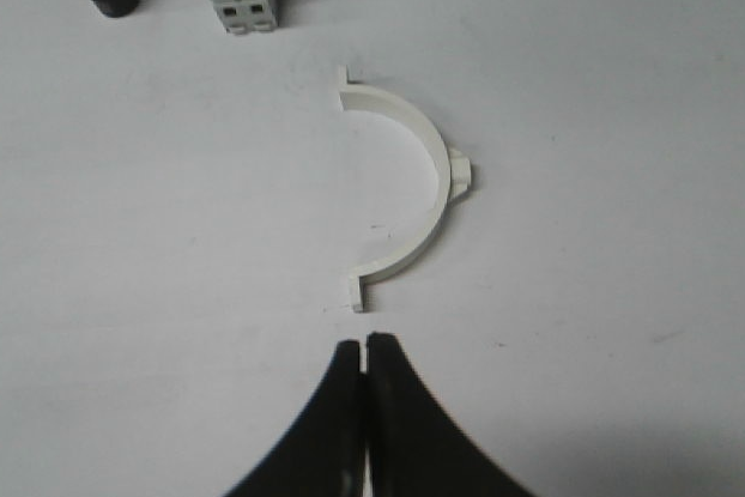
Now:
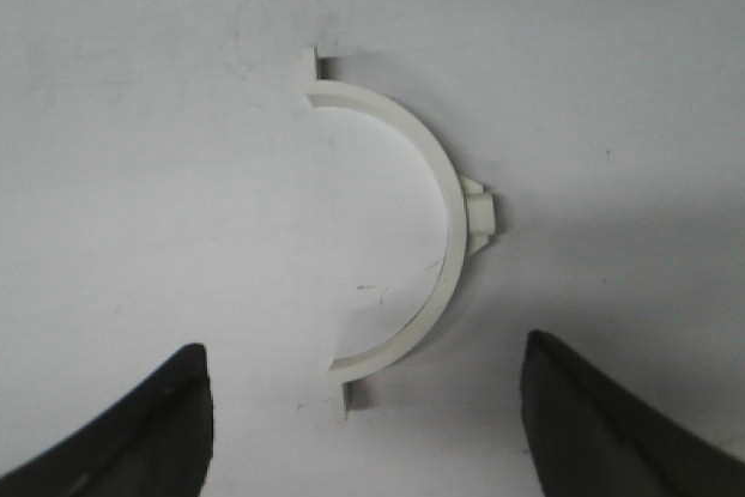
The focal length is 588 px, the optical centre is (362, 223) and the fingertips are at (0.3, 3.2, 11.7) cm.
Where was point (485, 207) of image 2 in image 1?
[463, 163]
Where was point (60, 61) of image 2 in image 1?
[171, 84]
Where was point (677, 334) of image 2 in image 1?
[614, 259]
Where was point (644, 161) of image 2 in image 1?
[581, 145]
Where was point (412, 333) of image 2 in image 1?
[409, 246]
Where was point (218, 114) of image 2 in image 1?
[276, 115]
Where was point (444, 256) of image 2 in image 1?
[435, 204]
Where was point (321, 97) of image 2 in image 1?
[350, 97]
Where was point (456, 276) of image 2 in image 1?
[442, 210]
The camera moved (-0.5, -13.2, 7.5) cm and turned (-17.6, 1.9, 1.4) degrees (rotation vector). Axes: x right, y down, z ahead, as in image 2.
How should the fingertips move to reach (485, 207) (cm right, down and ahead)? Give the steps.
Match in image 1: (463, 163)
Lens distortion: small
Without the rotation = (463, 163) rotated by (17.6, -1.9, -1.4) degrees = (447, -33)
Disparity in y = -33 - 207 = -240 px
Pixels from centre = -33 - 223 = -256 px
Depth = (focal length · move down - pixels from centre · move ahead) / disparity = (588 · (-13.2) - (-256) · 7.5) / (-240) = (-7761.6 - (-1920)) / (-240) = -5841.6 / (-240) = 24.3 cm
Right of the camera = (x - centre x) · depth / focal length = (485 - 362) · 24.3 / 588 = 5.1 cm
Down from the camera = (y - centre y) · depth / focal length = (207 - 223) · 24.3 / 588 = -0.7 cm
From the fingertips = (right, down, depth) - fingertips = (5.1, -0.7, 24.3) - (0.3, 3.2, 11.7) = (4.8, -3.9, 12.6) cm
Would the fingertips close on that exact spot? no
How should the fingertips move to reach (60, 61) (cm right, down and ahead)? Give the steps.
Match in image 1: (171, 84)
Lens distortion: small
Without the rotation = (171, 84) rotated by (17.6, -1.9, -1.4) degrees = (116, -126)
Disparity in y = -126 - 61 = -187 px
Pixels from centre = -126 - 223 = -349 px
Depth = (focal length · move down - pixels from centre · move ahead) / disparity = (588 · (-13.2) - (-349) · 7.5) / (-187) = (-7761.6 - (-2617.5)) / (-187) = -5144.1 / (-187) = 27.5 cm
Right of the camera = (x - centre x) · depth / focal length = (60 - 362) · 27.5 / 588 = -14.1 cm
Down from the camera = (y - centre y) · depth / focal length = (61 - 223) · 27.5 / 588 = -7.6 cm
From the fingertips = (right, down, depth) - fingertips = (-14.1, -7.6, 27.5) - (0.3, 3.2, 11.7) = (-14.4, -10.8, 15.8) cm
Would the fingertips close on that exact spot? no
